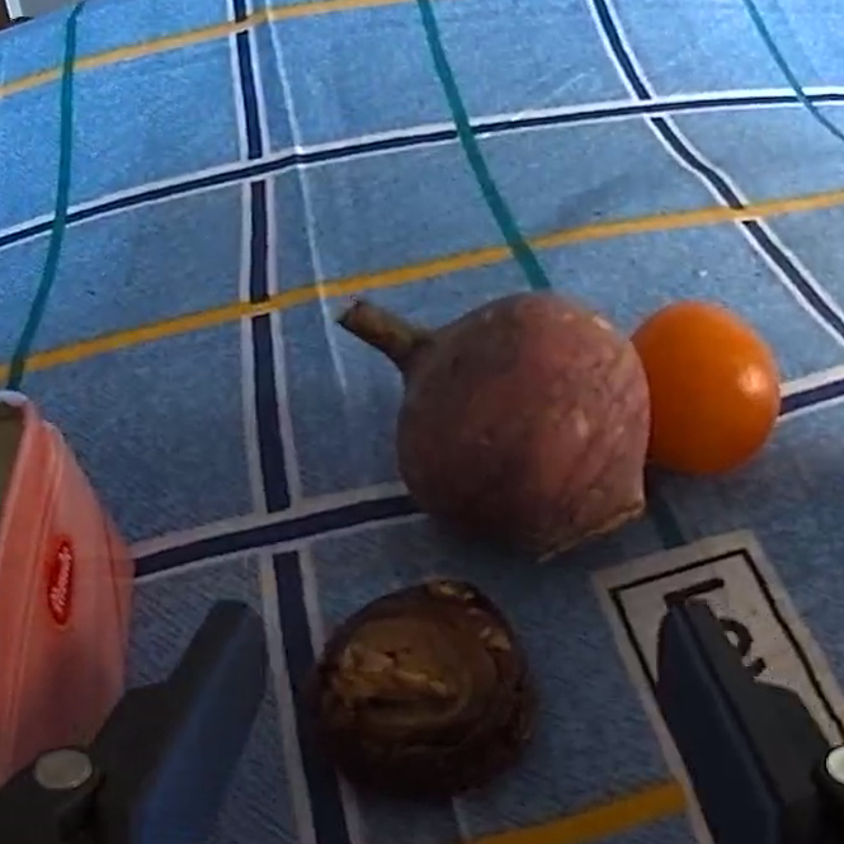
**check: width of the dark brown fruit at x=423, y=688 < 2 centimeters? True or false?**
false

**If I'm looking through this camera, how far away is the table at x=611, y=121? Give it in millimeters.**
About 281 millimeters from the camera.

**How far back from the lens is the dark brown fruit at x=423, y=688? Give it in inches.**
It's 4.5 inches away.

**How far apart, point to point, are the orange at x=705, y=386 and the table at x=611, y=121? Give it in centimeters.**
The distance is about 17.0 centimeters.

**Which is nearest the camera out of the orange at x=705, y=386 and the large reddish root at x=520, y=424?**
Looks like the large reddish root.

